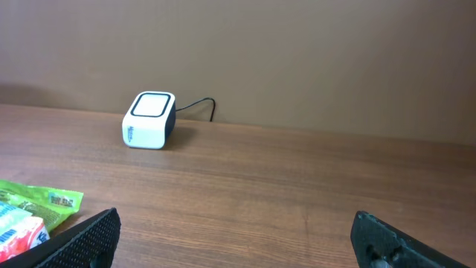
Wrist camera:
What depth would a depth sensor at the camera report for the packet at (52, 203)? About 12.7 in
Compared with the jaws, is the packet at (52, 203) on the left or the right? Left
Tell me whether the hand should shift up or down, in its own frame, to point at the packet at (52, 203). Down
